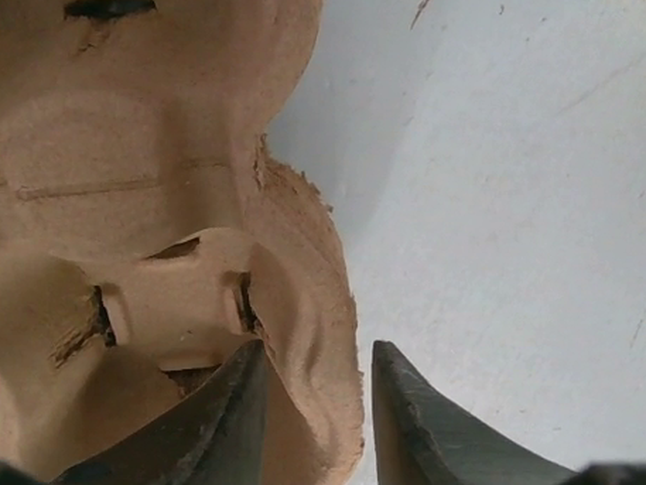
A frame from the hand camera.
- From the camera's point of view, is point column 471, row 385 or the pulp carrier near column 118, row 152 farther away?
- Point column 471, row 385
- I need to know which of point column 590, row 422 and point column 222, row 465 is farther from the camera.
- Point column 590, row 422
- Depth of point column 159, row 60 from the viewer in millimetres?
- 119 millimeters
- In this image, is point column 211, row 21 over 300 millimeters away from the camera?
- No
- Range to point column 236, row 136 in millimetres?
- 122 millimeters
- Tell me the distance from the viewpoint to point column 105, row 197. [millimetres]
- 122 millimeters
